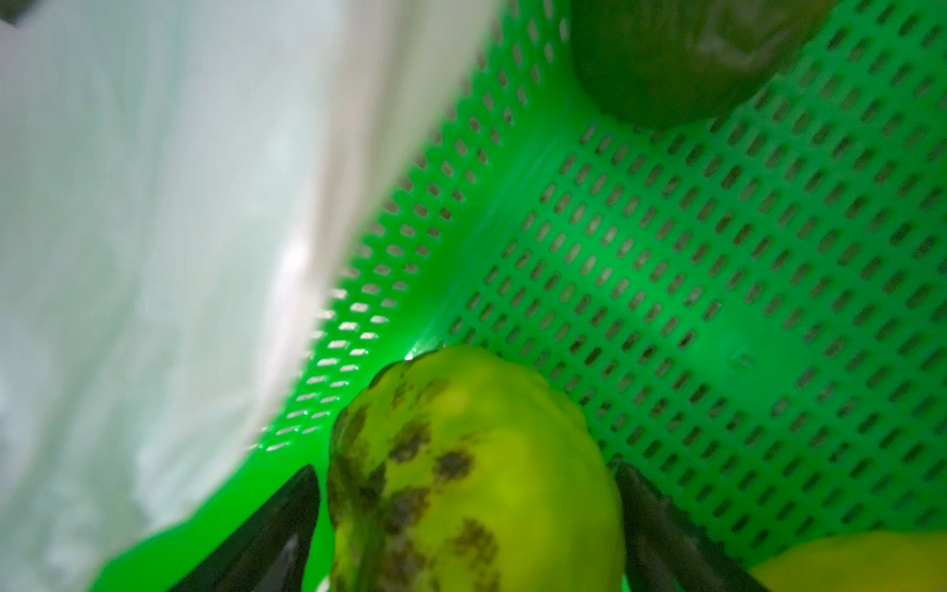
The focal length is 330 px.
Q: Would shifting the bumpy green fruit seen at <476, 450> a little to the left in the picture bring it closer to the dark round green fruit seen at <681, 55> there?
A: no
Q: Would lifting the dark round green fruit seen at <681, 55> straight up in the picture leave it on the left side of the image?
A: no
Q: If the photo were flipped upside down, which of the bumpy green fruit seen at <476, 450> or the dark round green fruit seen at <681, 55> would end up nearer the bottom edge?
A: the dark round green fruit
